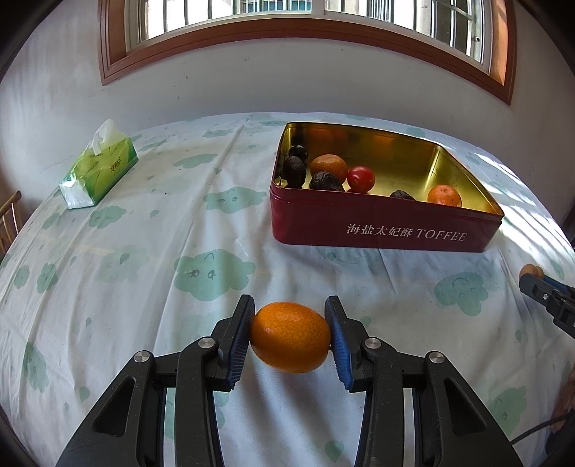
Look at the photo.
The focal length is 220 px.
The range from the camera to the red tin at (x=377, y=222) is 6.1 inches.
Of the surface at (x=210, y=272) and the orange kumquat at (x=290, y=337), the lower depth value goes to the orange kumquat at (x=290, y=337).
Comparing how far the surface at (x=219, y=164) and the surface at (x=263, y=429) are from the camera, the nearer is the surface at (x=263, y=429).
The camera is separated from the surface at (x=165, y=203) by 8.7 inches.
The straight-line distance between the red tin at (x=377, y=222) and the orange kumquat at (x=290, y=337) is 4.3 inches.
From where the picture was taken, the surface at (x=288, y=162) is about 8.4 inches away.
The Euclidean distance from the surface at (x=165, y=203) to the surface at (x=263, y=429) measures 9.3 inches.
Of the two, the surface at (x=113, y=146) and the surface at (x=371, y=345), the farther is the surface at (x=113, y=146).
